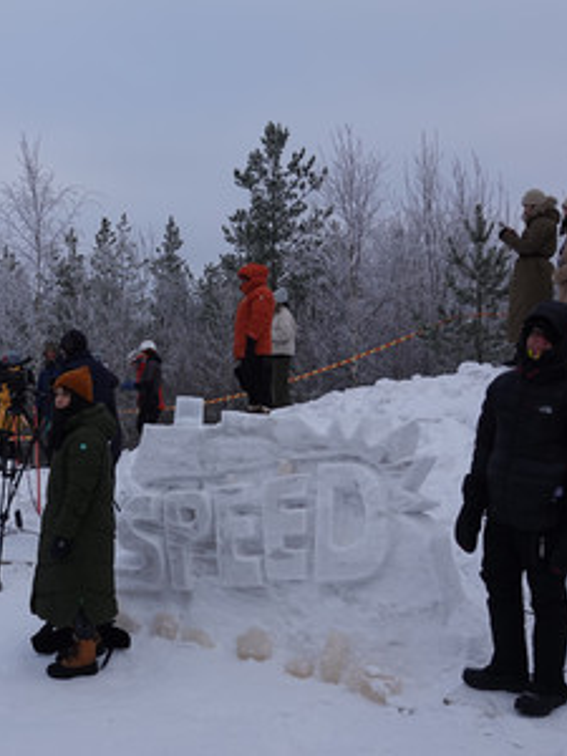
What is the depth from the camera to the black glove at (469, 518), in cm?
385.0
